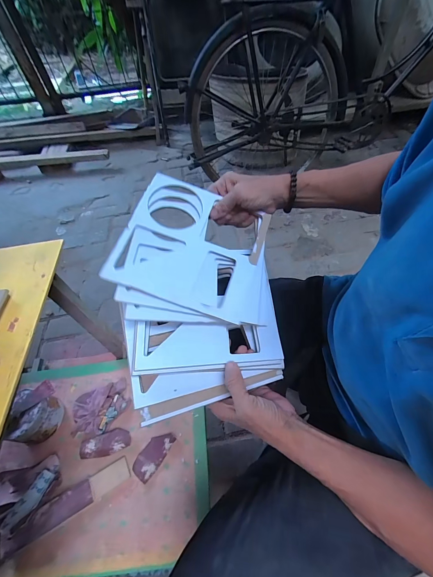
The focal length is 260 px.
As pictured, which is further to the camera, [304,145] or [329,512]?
[304,145]

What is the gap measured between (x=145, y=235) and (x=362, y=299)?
311 mm

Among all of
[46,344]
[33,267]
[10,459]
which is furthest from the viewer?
[46,344]

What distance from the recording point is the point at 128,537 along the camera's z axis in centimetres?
48.6

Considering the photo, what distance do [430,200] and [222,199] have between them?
29.0 cm

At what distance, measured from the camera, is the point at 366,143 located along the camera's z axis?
4.590 ft

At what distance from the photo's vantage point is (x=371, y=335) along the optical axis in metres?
0.28

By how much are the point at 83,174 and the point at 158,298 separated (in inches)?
71.61

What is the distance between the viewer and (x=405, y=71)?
4.234 feet

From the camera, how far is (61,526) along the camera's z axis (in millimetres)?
506

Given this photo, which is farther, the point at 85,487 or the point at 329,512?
the point at 85,487

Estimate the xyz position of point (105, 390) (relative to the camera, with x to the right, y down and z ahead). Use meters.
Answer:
(-0.260, 0.242, 0.626)

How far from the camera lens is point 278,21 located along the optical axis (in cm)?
102.4

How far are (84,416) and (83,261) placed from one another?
0.87 meters

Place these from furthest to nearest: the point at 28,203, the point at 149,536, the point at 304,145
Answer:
the point at 28,203 → the point at 304,145 → the point at 149,536

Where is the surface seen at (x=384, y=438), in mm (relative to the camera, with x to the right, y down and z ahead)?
(196, 174, 296)

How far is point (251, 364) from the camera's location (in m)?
0.36

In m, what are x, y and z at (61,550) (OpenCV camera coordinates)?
(-0.287, 0.489, 0.490)

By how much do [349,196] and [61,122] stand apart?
2.33 m

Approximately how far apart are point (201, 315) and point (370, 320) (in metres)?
0.21

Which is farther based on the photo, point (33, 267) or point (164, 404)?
point (33, 267)

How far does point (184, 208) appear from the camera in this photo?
44.5cm

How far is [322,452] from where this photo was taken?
302 mm
